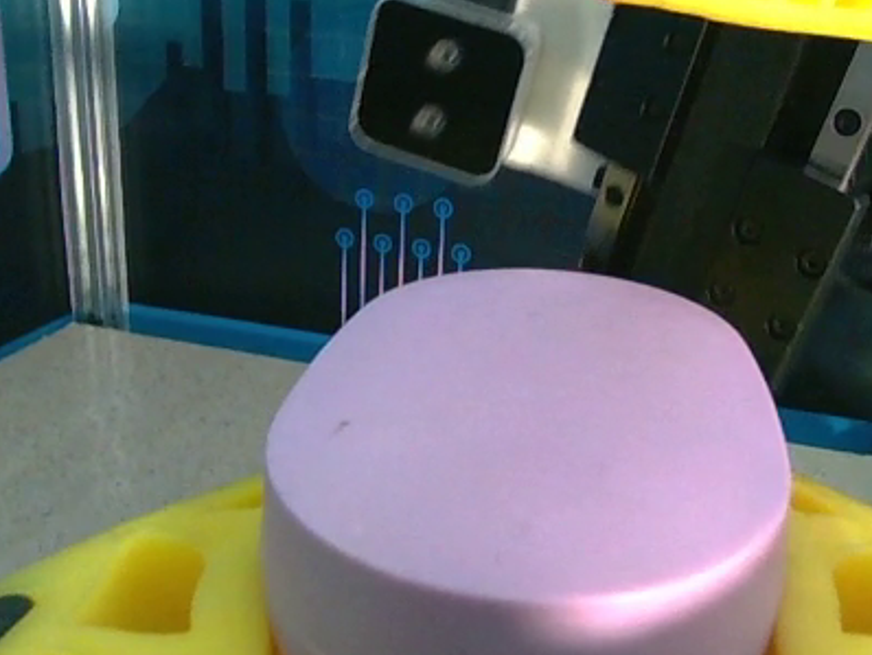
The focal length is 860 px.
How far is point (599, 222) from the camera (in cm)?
22.0
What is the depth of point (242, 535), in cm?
6.8
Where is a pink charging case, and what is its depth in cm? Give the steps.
Location: (526, 513)
Edge pixels: (266, 500), (787, 500)
Size in the image = 787 - 266 = 521 px
Physical size ≈ 3.5 cm
Distance = focal length × physical size / size in the image = 860 × 3.5 / 521 = 5.8 cm
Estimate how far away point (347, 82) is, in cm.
73.8
